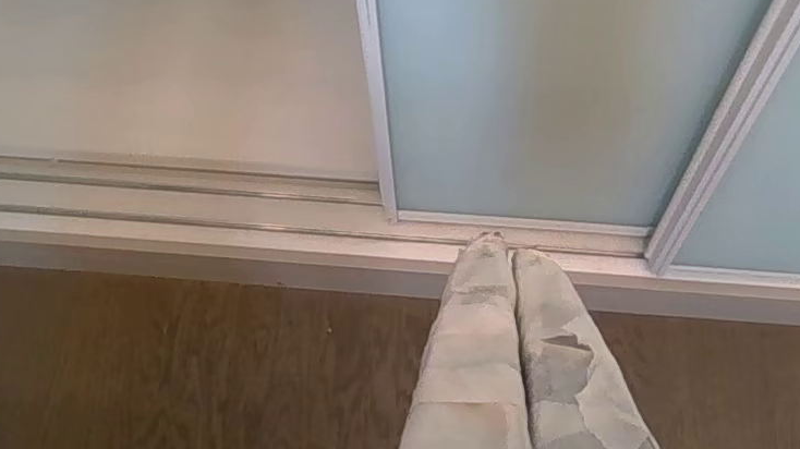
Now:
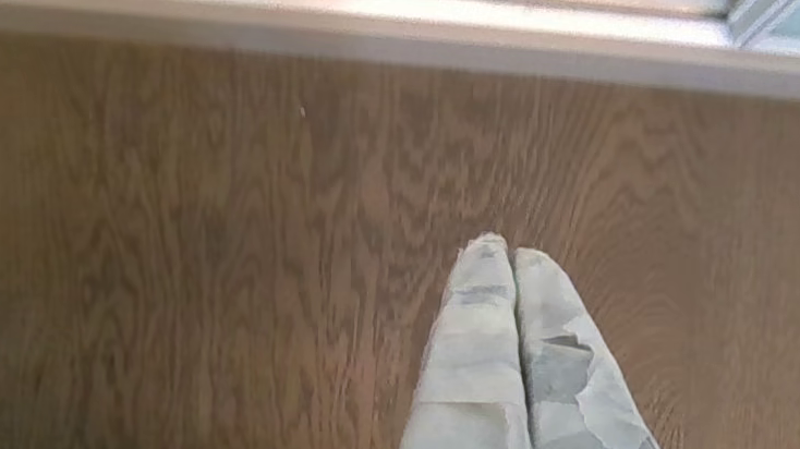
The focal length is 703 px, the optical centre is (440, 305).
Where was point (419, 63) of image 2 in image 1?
[420, 295]
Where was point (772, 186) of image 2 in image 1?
[701, 383]
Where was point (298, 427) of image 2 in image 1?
out of view
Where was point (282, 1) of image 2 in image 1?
[322, 248]
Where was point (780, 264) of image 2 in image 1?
[718, 444]
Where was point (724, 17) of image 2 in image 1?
[642, 255]
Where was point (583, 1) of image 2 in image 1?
[539, 247]
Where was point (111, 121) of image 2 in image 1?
[180, 336]
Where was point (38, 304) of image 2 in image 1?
out of view
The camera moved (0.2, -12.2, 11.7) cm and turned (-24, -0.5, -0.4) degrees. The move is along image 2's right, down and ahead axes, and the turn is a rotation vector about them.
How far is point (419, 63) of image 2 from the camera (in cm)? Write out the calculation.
Match in image 1: (420, 295)
Lens distortion: small
Without the rotation = (420, 295) rotated by (24, 0.5, 0.4) degrees = (426, -20)
Shift in y = -20 - 63 = -83 px
Pixels from centre = -20 - 305 = -325 px
Depth = (focal length * move down - pixels from centre * move ahead) / shift = (703 * (-12.2) - (-325) * 11.7) / (-83) = (-8576.6 - (-3802.5)) / (-83) = -4774.1 / (-83) = 57.5 cm
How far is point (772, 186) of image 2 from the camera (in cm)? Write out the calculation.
Match in image 1: (701, 383)
Lens distortion: small
Without the rotation = (701, 383) rotated by (24, 0.5, 0.4) degrees = (720, 83)
Shift in y = 83 - 186 = -103 px
Pixels from centre = 83 - 305 = -222 px
Depth = (focal length * move down - pixels from centre * move ahead) / shift = (703 * (-12.2) - (-222) * 11.7) / (-103) = (-8576.6 - (-2597.4)) / (-103) = -5979.2 / (-103) = 58.1 cm
